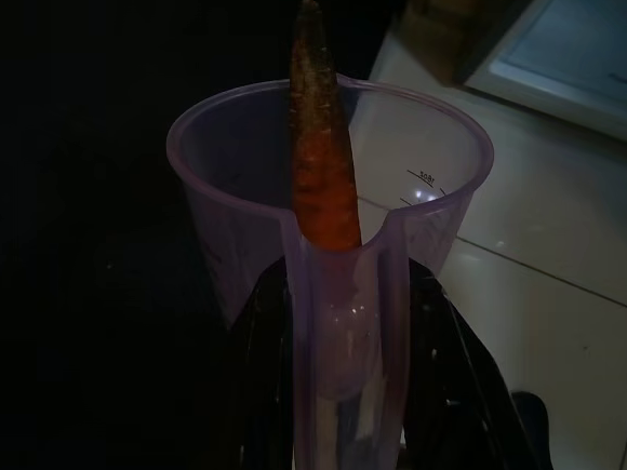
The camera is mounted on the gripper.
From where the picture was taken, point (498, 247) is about 0.671 metres away.
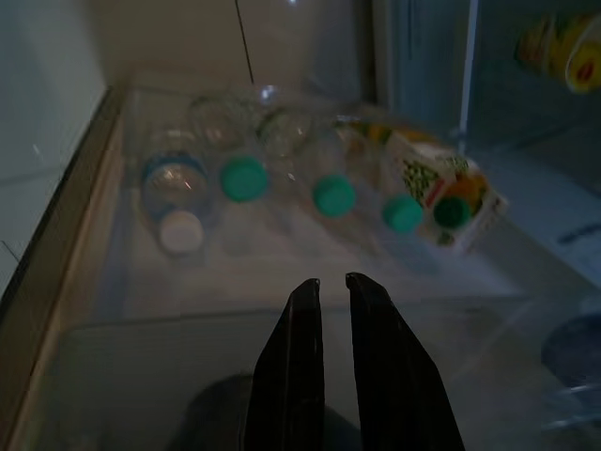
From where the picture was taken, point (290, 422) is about 0.064 metres away.
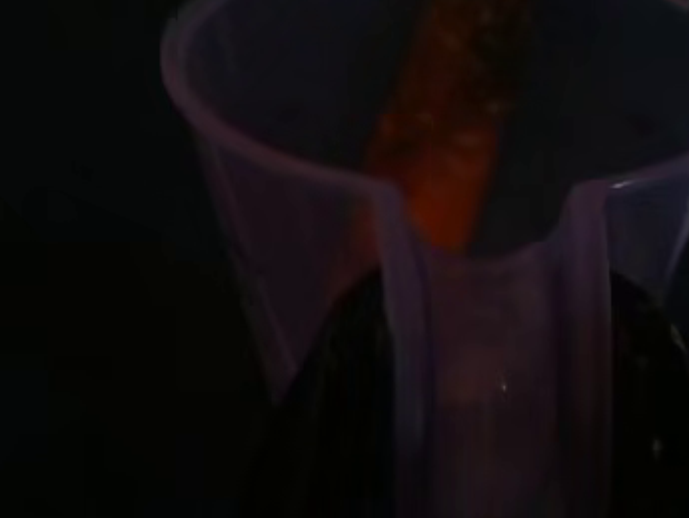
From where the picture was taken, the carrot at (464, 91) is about 0.153 metres away.
